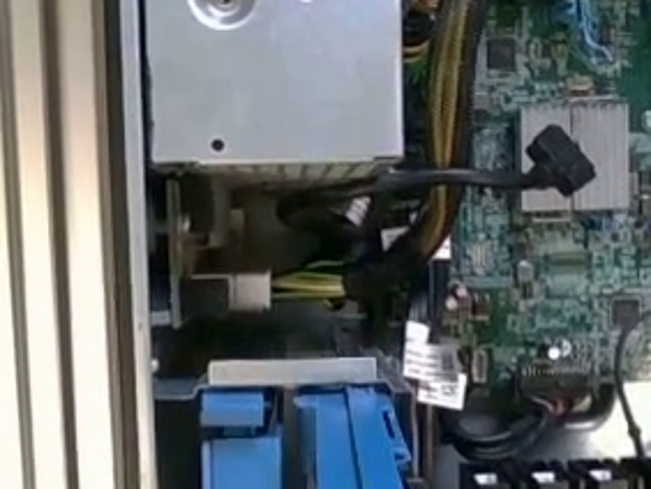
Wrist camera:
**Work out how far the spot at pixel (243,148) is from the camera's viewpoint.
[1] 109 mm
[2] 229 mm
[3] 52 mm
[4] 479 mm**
2

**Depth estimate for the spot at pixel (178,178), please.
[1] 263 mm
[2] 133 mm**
1

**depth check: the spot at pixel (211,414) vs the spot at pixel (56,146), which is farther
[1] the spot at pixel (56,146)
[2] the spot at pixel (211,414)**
1

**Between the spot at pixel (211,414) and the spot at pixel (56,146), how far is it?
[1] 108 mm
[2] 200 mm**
2

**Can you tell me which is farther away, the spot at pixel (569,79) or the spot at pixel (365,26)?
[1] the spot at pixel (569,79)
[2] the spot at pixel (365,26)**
1

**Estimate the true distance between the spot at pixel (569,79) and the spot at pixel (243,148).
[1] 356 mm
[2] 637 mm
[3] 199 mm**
3

